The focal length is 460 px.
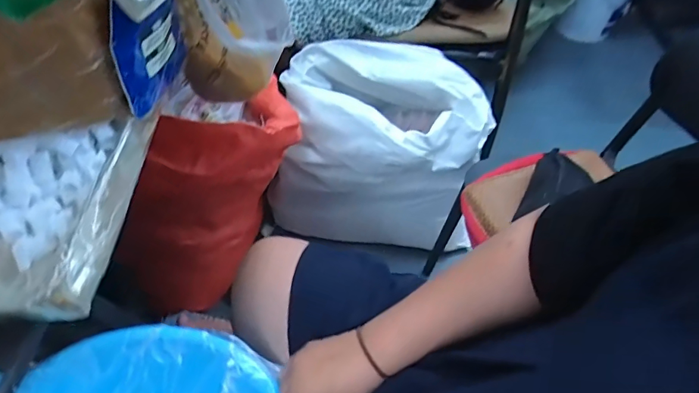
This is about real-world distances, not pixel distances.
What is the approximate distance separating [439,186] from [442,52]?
1.014ft

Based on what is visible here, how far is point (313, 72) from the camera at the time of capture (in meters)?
1.040

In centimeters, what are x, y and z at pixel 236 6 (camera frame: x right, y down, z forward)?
(-14.4, -24.3, 58.7)

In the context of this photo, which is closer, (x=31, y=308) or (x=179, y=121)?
(x=31, y=308)

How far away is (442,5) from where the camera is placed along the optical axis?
3.741 feet

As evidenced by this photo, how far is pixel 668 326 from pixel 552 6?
1.422 metres

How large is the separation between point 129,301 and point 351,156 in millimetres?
617

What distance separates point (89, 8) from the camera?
40.6 centimetres

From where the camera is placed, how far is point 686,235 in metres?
0.242

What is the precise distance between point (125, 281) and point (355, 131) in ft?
2.055

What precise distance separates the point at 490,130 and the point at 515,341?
0.695 metres

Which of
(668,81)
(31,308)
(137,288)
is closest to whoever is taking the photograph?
(31,308)

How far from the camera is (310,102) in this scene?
981 mm

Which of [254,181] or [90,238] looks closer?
[90,238]

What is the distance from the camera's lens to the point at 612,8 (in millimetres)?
1585

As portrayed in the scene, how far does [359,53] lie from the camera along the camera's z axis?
104.1 cm

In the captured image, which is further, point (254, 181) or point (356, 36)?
point (356, 36)

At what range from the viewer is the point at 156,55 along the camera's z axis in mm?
505

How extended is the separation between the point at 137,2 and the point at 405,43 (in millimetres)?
710

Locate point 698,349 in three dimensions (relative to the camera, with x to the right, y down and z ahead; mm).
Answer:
(161, 71, 212)

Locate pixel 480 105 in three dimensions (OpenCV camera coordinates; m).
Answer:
(0.277, -0.193, 0.969)

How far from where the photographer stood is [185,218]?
888 mm

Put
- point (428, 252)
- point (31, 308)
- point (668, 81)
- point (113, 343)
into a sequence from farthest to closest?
point (428, 252) > point (668, 81) > point (113, 343) > point (31, 308)
